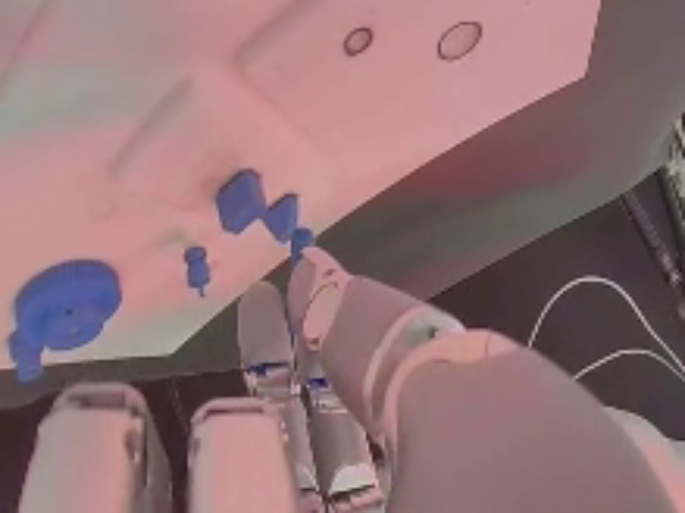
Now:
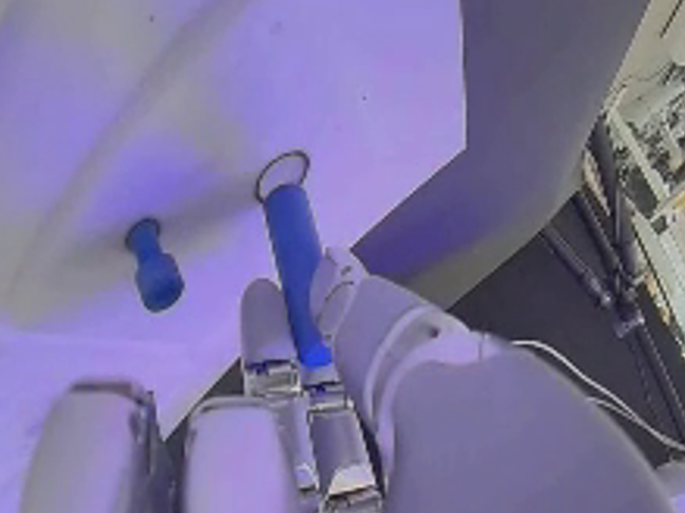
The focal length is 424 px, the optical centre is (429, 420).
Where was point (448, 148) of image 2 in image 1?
[571, 71]
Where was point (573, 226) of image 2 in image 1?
[653, 200]
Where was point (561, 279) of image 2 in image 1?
[634, 246]
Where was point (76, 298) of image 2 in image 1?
[287, 73]
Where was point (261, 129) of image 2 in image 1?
out of view
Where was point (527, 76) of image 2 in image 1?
[644, 32]
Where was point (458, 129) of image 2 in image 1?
[582, 57]
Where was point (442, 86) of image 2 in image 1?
[581, 16]
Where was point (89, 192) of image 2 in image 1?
out of view
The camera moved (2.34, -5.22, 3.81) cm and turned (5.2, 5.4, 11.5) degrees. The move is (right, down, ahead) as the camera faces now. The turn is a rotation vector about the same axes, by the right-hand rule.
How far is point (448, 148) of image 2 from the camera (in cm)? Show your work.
Match in image 1: (571, 71)
Lens distortion: too large to triangulate
Depth ≈ 22.1 cm
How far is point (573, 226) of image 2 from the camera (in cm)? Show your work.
Match in image 1: (653, 200)
Lens distortion: too large to triangulate
Depth ≈ 69.0 cm
